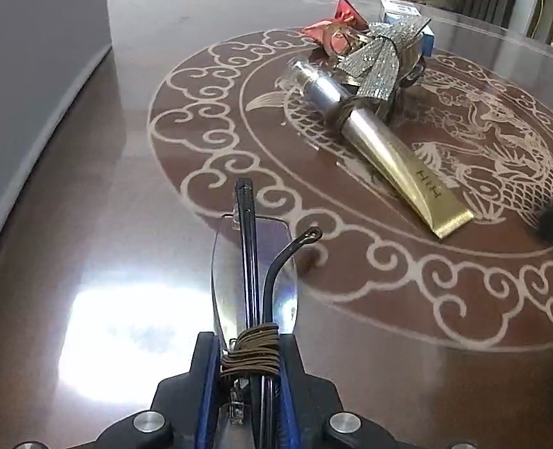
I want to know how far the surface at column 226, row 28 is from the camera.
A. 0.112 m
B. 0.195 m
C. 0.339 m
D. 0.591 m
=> C. 0.339 m
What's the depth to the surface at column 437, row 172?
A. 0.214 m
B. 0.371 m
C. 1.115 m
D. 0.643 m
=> A. 0.214 m
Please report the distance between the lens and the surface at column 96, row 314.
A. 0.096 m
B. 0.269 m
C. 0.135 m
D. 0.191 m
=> C. 0.135 m
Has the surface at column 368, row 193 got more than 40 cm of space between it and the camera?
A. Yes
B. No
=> B. No
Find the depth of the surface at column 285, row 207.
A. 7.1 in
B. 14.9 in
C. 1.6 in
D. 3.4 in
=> A. 7.1 in
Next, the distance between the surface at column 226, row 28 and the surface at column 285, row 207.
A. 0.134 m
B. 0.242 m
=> B. 0.242 m
